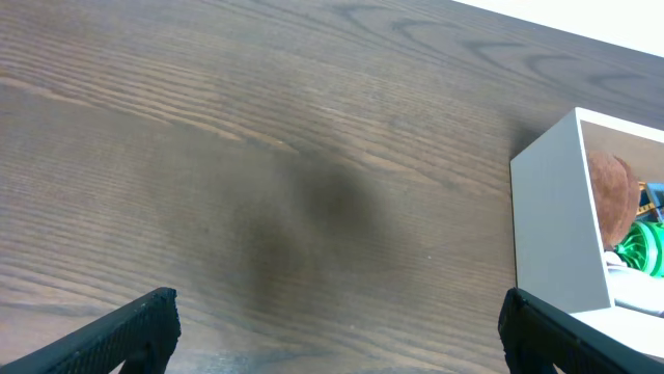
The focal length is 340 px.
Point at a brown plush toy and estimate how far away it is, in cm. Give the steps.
Pixel: (616, 192)
Opposite edges: (609, 154), (624, 237)
Size in the image = √((624 - 609)² + (237 - 154)²) = 84 px
Physical size ≈ 7.7 cm
Depth = focal length × physical size / size in the image = 340 × 7.7 / 84 = 31.2 cm
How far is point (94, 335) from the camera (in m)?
0.069
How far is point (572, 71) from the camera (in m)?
0.506
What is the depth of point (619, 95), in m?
0.499
